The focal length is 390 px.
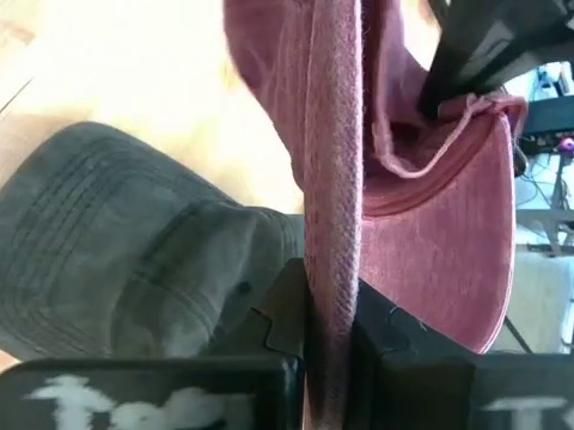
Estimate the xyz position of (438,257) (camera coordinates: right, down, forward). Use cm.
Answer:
(6.9, 1.9, 17.9)

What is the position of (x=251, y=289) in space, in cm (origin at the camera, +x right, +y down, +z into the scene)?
(-2.5, 5.2, 27.3)

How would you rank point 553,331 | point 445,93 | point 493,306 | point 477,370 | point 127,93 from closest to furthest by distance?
point 477,370 < point 493,306 < point 445,93 < point 127,93 < point 553,331

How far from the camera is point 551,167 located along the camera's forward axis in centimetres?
339.2

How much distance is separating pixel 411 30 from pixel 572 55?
349 mm

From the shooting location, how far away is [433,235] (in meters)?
0.18

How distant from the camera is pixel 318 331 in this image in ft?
0.26

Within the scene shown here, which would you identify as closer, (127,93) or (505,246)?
(505,246)

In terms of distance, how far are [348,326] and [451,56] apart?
0.17 m

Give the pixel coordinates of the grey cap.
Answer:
(129, 263)

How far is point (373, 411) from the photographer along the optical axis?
63 mm

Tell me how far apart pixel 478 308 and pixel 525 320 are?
423.2 centimetres

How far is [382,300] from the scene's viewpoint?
7.8 cm

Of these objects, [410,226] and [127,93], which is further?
[127,93]

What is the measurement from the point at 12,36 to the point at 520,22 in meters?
0.26

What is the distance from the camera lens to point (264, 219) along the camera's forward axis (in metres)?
0.26

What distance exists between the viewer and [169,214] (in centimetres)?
23.0

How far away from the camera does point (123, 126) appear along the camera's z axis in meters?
0.25
